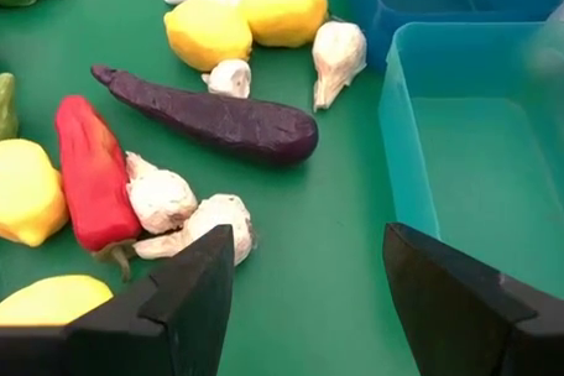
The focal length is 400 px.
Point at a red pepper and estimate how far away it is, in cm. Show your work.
Location: (106, 225)
Edge pixels: (66, 195), (126, 181)
Apparent size = √((126 − 66)² + (195 − 181)²) = 62 px
Physical size ≈ 3.4 cm
Distance from the camera = focal length × physical size ÷ apparent size = 400 × 3.4 ÷ 62 = 21.9 cm
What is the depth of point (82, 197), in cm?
23.0
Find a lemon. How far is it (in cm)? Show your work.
Location: (208, 30)
Edge pixels: (170, 42), (245, 21)
Apparent size = √((245 − 170)² + (42 − 21)²) = 78 px
Physical size ≈ 5.7 cm
Distance from the camera = focal length × physical size ÷ apparent size = 400 × 5.7 ÷ 78 = 29.2 cm
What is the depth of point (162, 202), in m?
0.229
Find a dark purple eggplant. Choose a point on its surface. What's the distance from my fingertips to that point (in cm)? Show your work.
Where the fingertips would meet: at (305, 246), depth ≈ 10.9 cm
Dark purple eggplant: at (265, 131), depth ≈ 25.2 cm
Ahead = object depth − fingertip depth = 25.2 − 10.9 = 14.3 cm
Right of the fingertips ≈ -1.1 cm
Down from the fingertips ≈ -4.7 cm
Straight-line distance = √(ahead² + right² + down²) = √(14.3² + (-1.1)² + (-4.7)²) = 15.1 cm
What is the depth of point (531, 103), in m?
0.291
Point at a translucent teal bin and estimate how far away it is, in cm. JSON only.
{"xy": [527, 166], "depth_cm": 27.7}
